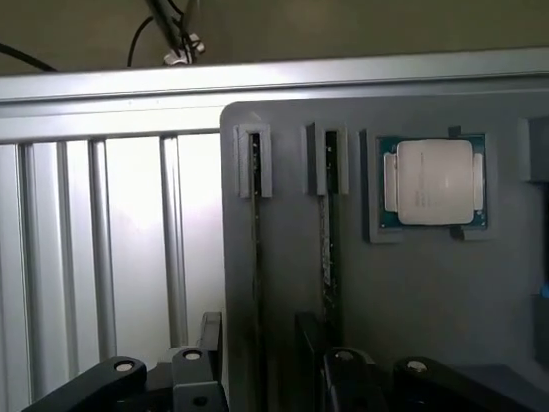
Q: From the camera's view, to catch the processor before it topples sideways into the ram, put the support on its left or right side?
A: Left.
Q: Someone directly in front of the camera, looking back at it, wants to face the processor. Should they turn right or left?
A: Left.
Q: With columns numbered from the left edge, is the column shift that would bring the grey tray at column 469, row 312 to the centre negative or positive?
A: Negative.
